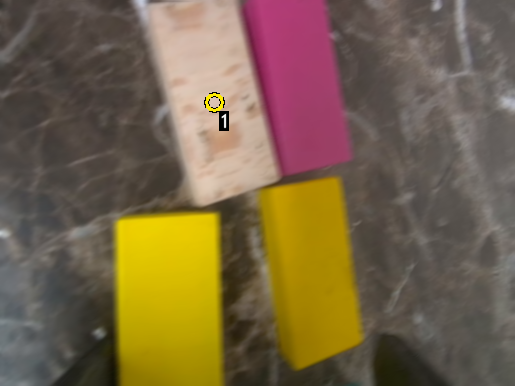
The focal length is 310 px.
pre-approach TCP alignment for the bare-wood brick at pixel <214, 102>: Left: 12 mm and up: 63 mm
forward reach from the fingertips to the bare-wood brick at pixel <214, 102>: 37 mm
